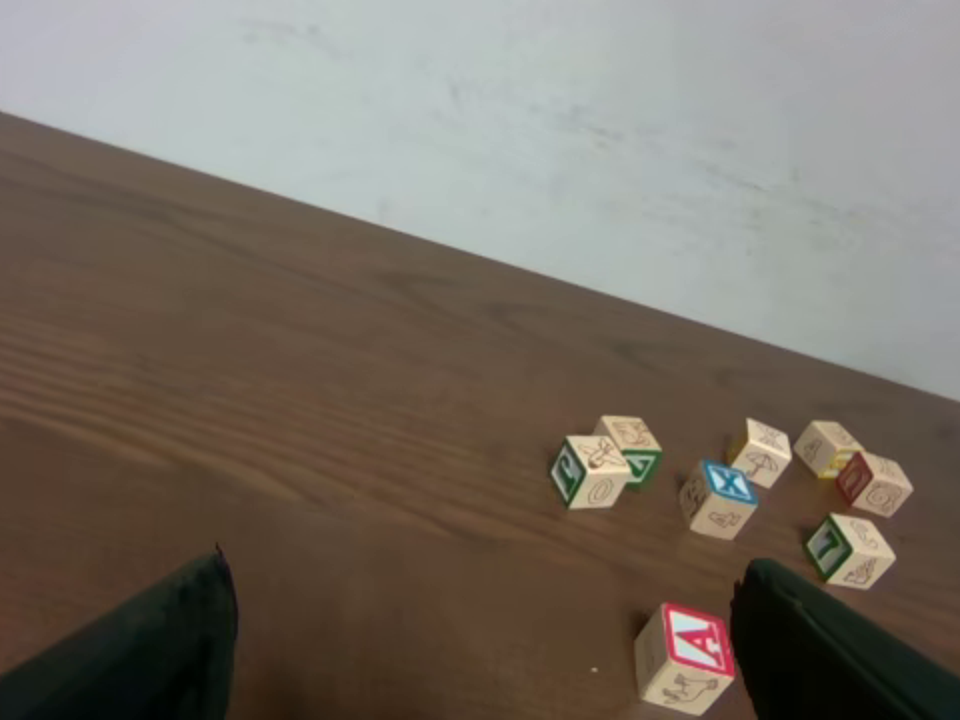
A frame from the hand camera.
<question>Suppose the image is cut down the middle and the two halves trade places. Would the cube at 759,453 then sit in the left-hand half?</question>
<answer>yes</answer>
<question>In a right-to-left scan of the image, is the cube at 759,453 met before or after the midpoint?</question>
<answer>before</answer>
